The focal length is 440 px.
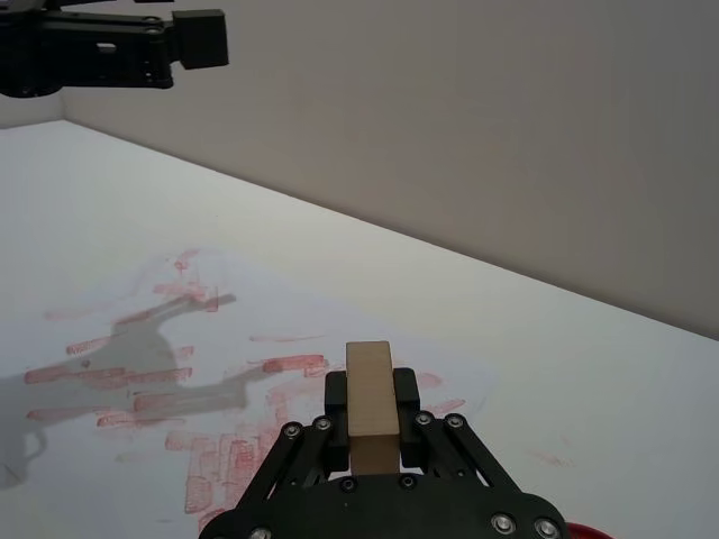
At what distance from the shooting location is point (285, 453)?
132mm

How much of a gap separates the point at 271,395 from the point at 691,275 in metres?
0.33

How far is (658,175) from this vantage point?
0.32 metres

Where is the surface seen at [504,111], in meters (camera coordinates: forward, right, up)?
(0.358, 0.119, 0.129)

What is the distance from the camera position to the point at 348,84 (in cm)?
42.5

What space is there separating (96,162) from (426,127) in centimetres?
43.8

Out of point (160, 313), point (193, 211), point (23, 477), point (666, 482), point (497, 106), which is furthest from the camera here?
point (193, 211)

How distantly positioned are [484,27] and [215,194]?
1.073ft

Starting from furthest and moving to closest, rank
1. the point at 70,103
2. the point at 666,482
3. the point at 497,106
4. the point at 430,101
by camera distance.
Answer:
the point at 70,103 → the point at 430,101 → the point at 497,106 → the point at 666,482

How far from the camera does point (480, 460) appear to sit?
125 mm

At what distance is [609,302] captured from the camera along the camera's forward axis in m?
0.38

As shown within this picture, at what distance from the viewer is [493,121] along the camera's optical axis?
366 millimetres

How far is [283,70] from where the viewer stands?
0.46m

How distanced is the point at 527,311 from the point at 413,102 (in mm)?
208

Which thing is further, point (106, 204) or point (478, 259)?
point (106, 204)

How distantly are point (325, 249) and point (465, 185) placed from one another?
14.4 centimetres

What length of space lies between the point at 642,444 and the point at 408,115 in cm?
31.1

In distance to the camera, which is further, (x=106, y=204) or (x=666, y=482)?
(x=106, y=204)

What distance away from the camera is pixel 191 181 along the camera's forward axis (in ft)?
1.76

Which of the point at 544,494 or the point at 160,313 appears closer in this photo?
the point at 544,494

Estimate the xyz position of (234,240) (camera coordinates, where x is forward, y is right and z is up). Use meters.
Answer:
(0.426, -0.119, 0.028)

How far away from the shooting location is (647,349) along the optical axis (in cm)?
33.1

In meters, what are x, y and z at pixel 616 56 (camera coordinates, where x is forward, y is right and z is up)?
(0.301, 0.177, 0.147)
